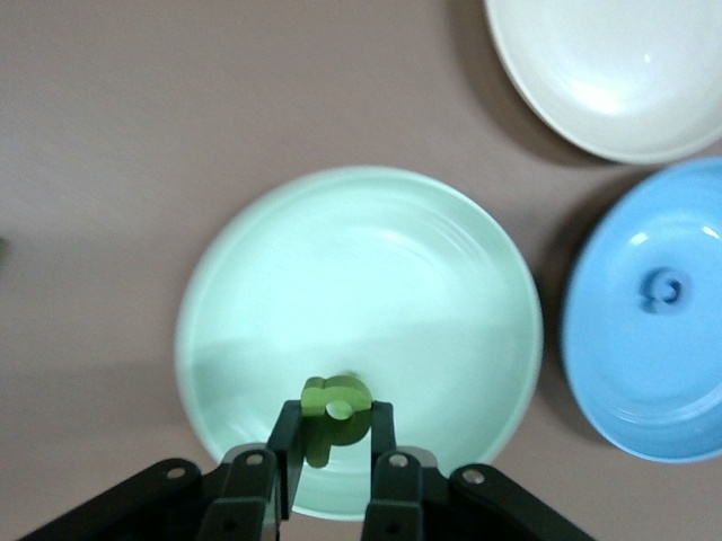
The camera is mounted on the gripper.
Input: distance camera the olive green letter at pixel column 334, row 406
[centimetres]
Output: 14.9 centimetres.
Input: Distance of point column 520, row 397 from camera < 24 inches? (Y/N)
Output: Y.
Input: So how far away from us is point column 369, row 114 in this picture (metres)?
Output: 0.249 metres.
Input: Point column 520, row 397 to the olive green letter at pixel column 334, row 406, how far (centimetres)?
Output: 17.2 centimetres.
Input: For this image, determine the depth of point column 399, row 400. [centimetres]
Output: 27.2 centimetres.
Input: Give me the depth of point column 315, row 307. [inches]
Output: 10.0 inches.
